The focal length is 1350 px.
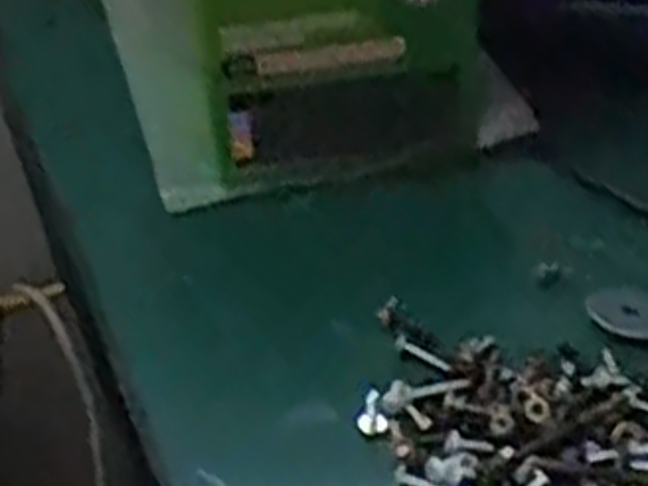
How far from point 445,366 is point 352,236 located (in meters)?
0.116

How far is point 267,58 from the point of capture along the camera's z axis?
0.480 m

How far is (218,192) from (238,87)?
0.043 meters

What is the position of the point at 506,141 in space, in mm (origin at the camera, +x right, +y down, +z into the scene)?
(72, -40, 528)

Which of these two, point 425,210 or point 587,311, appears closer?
point 587,311

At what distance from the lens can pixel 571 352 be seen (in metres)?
0.429

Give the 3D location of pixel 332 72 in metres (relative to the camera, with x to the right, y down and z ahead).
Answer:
(0.003, -0.063, 0.492)

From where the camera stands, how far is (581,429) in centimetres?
40.0

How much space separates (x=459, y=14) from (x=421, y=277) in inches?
4.15

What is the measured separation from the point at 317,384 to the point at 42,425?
541mm

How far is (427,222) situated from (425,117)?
0.043 m

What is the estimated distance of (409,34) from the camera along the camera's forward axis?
488 mm

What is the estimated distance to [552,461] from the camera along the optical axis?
39.1 cm

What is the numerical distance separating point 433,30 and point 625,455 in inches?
6.99

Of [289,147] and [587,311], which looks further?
[289,147]

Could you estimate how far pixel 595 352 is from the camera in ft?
1.408

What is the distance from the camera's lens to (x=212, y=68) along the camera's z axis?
0.479 meters

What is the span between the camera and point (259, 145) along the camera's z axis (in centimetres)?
49.9

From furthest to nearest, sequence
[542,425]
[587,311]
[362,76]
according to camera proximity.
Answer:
[362,76] > [587,311] > [542,425]

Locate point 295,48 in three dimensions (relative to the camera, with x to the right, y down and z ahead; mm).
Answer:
(-10, -70, 480)

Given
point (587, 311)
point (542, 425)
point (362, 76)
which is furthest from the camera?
point (362, 76)

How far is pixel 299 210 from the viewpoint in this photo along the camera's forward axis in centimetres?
51.8
